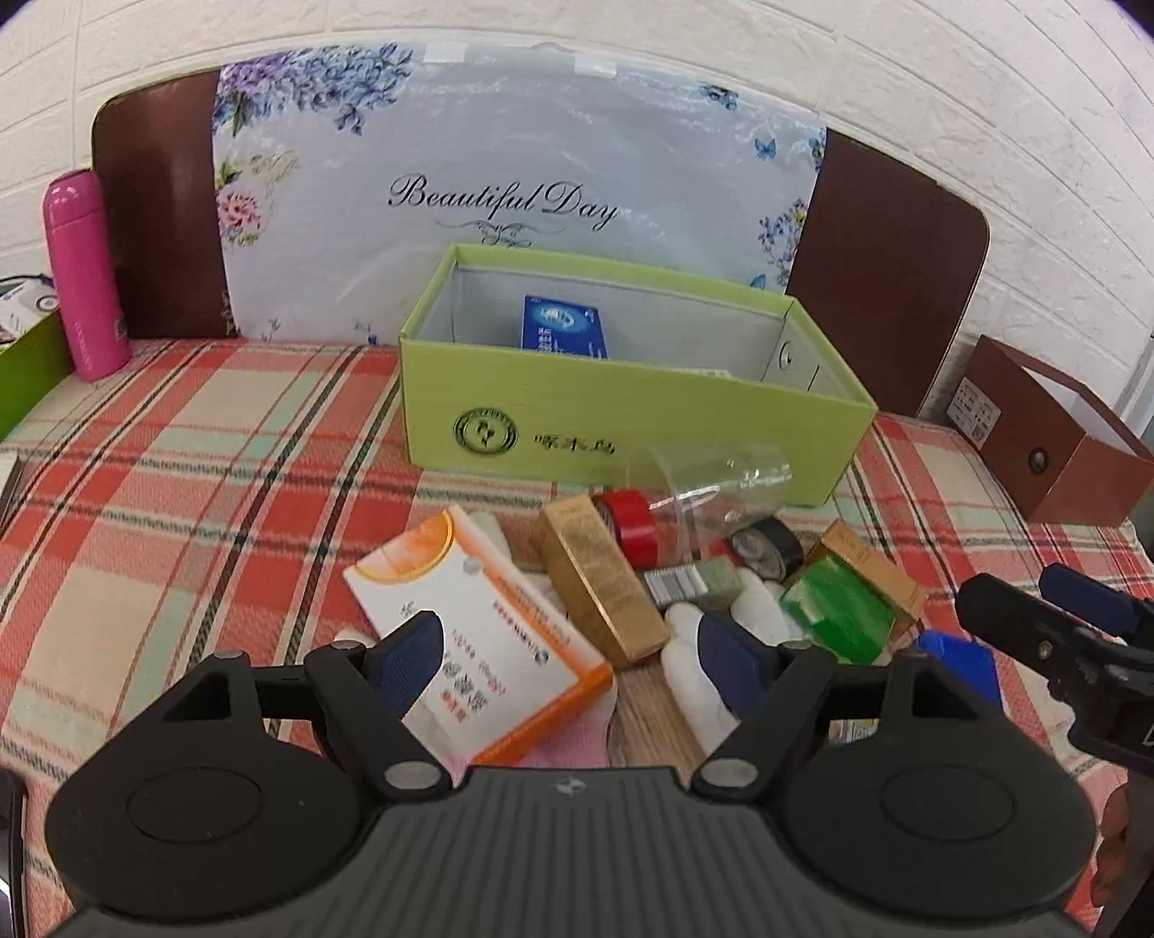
Judging from the image, the brown box located at 603,594 is about 80 mm long.
The z-distance from the camera to the brown box located at 603,594 is 224 mm.
From the camera's viewpoint, the farther of the green box located at 495,408 and the blue box located at 559,327 is the blue box.
